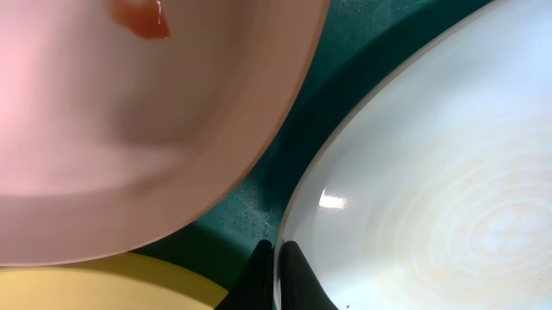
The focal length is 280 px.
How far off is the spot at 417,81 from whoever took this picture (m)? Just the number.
0.084
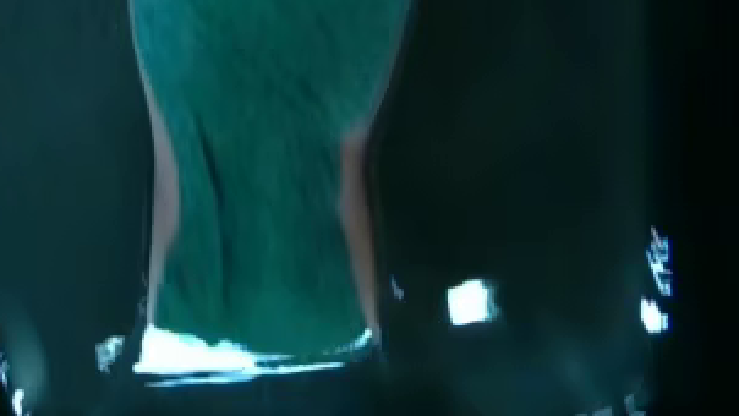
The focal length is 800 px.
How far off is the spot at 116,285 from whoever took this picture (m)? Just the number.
0.199
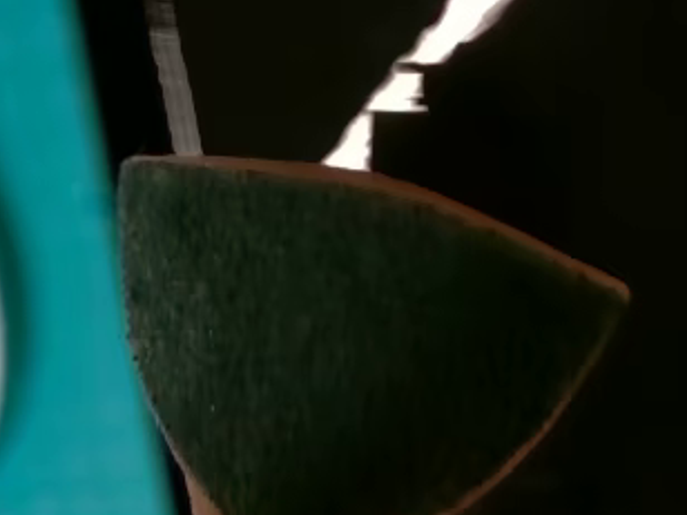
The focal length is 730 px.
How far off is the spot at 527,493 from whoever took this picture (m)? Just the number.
0.210
